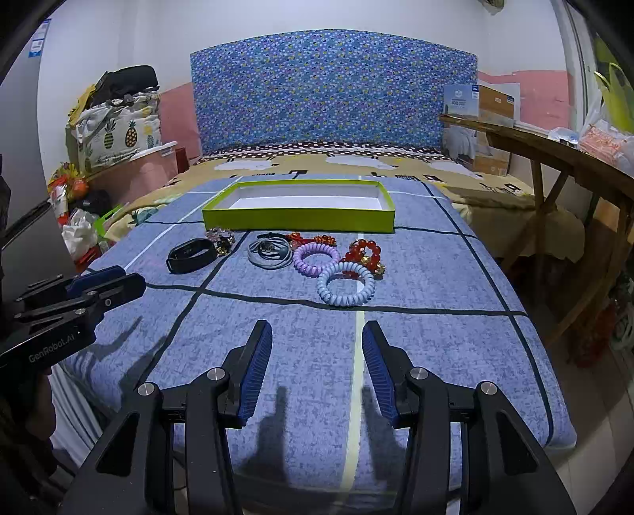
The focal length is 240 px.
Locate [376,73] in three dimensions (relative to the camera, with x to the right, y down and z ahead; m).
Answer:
(0.379, -1.198, 1.134)

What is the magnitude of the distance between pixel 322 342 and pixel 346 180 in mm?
339

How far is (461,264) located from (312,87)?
1.483m

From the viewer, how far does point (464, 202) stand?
62.4cm

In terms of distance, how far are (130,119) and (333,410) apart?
1333 millimetres

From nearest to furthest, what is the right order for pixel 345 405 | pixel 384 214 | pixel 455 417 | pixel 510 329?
pixel 455 417, pixel 345 405, pixel 510 329, pixel 384 214

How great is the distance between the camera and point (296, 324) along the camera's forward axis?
0.190m

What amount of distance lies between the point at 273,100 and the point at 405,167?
95.0cm

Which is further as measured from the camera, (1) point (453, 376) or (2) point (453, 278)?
(2) point (453, 278)

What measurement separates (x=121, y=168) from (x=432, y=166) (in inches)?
61.31

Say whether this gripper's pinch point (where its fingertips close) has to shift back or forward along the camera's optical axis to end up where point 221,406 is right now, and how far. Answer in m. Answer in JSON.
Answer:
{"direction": "back", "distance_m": 0.066}

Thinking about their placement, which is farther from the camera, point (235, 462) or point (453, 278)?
point (453, 278)

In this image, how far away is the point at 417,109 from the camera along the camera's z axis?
124.1 cm

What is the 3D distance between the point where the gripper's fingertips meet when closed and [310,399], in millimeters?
49

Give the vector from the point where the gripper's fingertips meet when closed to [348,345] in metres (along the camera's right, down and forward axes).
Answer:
(0.023, 0.022, 0.044)

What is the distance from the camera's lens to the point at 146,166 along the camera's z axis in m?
0.912

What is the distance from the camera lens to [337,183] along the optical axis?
433 millimetres

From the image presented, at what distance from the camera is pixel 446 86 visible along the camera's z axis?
1.061 metres

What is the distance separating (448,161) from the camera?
118.3cm

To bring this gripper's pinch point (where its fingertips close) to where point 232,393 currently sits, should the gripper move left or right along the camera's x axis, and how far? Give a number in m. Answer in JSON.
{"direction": "left", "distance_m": 0.028}

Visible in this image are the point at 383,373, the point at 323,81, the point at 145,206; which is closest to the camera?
the point at 383,373

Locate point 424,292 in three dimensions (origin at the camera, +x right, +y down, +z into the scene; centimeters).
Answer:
(10.7, 2.6, 22.0)

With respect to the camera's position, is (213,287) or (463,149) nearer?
(213,287)

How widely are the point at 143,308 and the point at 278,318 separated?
0.477ft

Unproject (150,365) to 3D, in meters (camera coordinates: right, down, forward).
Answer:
(-0.131, 0.079, 0.149)

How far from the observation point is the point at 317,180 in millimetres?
435

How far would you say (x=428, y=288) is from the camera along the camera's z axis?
0.223m
